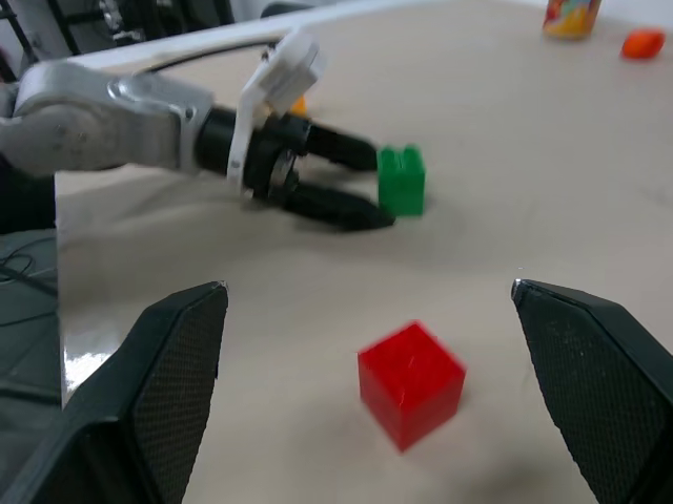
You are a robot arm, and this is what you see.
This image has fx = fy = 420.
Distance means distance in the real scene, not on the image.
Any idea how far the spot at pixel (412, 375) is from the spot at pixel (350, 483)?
The distance is about 5.0 cm.
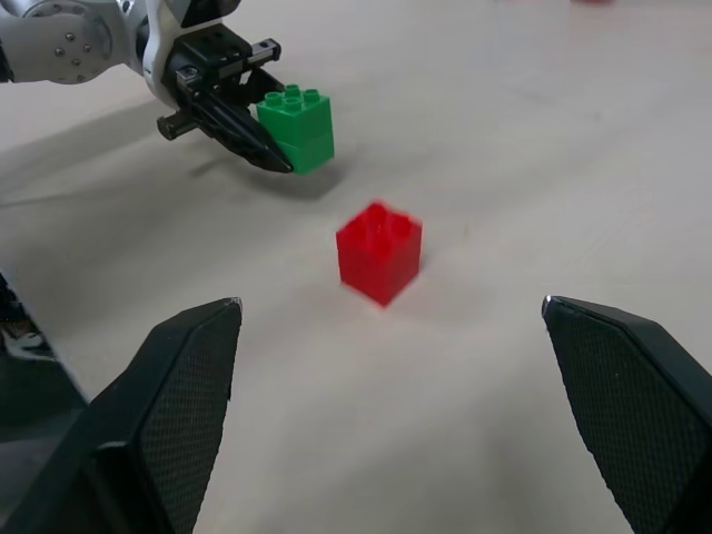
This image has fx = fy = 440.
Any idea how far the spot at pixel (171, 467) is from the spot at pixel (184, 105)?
The distance is about 25.8 cm.
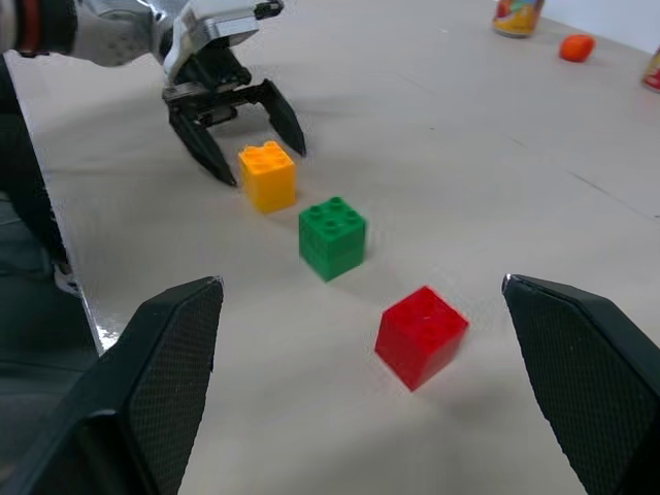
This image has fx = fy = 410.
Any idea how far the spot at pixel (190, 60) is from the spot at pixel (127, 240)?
The distance is about 13.9 cm.
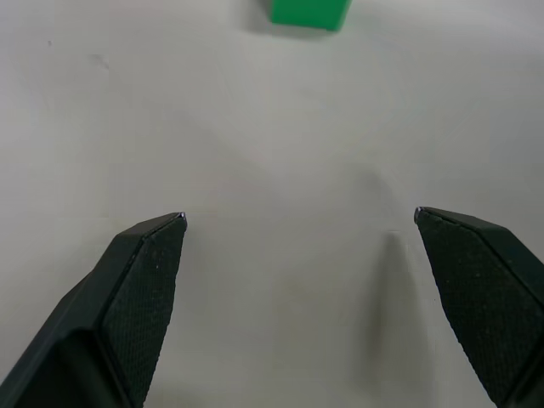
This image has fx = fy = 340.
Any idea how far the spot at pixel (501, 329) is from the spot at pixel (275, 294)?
The distance is about 5.2 cm.
